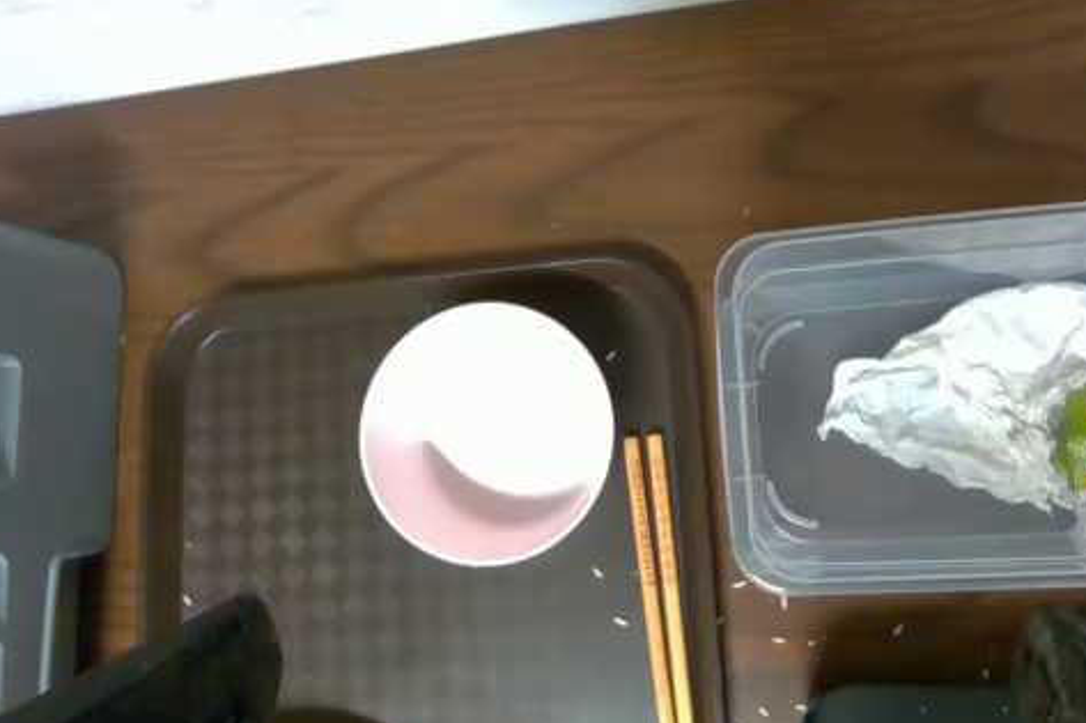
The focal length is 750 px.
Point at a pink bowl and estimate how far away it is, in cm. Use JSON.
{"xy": [487, 407], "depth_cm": 38.4}
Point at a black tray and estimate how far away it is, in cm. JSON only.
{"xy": [487, 659], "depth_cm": 37.4}
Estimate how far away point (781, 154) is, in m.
0.390
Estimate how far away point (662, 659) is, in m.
0.359
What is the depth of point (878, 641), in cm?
35.3
